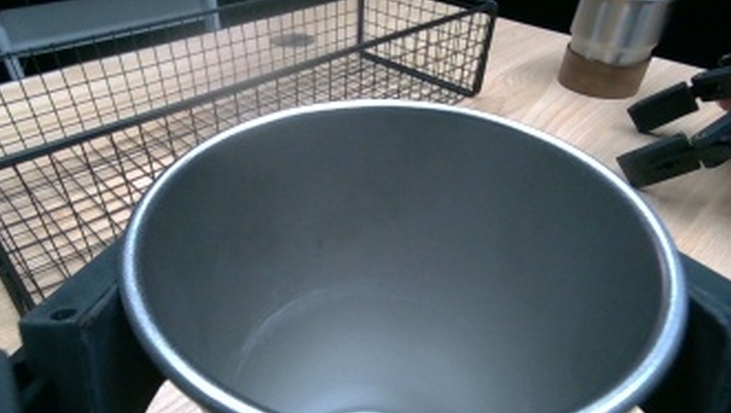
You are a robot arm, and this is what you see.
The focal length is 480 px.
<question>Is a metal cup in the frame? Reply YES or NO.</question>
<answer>YES.</answer>
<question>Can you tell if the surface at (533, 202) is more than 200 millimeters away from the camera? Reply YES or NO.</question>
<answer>NO.</answer>
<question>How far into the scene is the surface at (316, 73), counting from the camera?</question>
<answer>450 millimeters.</answer>
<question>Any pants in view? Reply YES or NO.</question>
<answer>NO.</answer>
